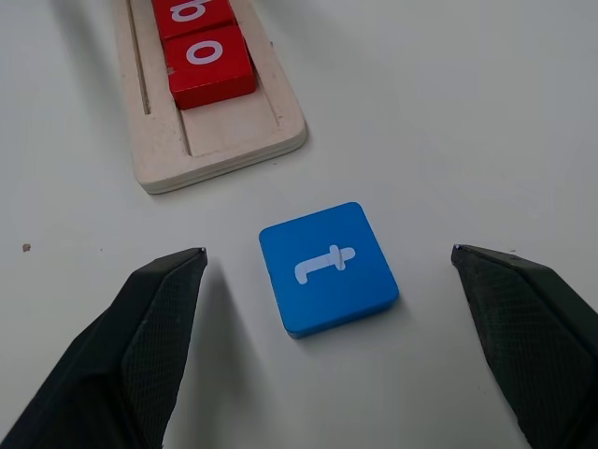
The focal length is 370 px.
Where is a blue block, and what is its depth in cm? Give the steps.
Location: (331, 276)
Edges: (311, 214), (346, 322)
Apparent size = √((346 - 311)² + (322 - 214)²) = 114 px
Real size ≈ 3.2 cm
Depth = focal length · real size / apparent size = 370 · 3.2 / 114 = 10.4 cm
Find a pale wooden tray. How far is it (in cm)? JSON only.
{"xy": [183, 149], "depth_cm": 13.1}
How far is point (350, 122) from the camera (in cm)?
13.7
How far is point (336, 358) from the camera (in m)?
0.099
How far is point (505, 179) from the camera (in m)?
0.122
